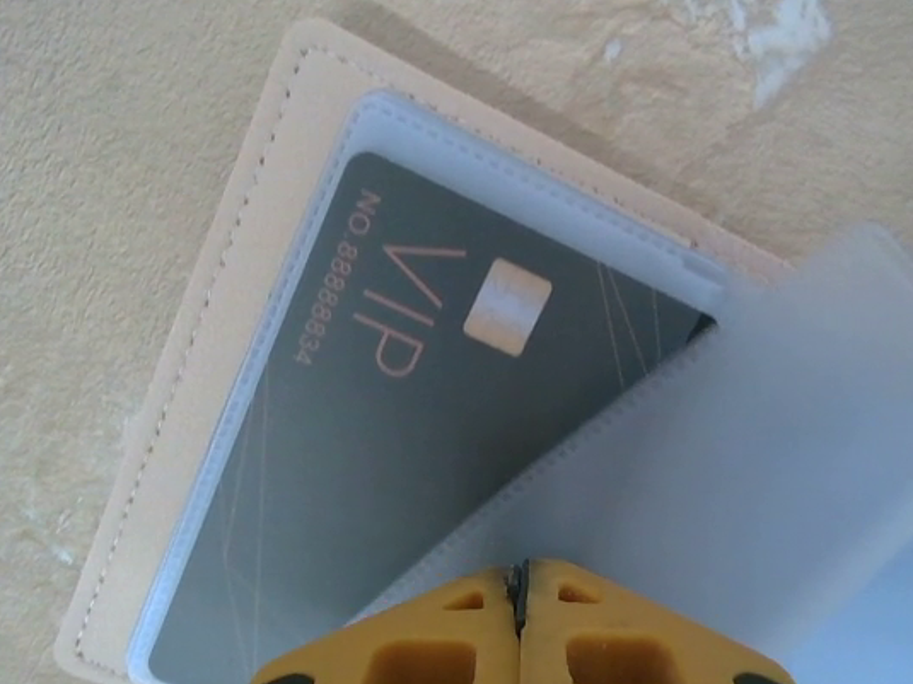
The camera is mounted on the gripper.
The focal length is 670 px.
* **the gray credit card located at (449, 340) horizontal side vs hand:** left
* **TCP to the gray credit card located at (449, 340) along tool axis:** 1.3 centimeters
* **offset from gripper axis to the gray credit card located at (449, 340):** left by 1.0 centimeters, up by 3.3 centimeters
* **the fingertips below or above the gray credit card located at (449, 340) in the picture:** below
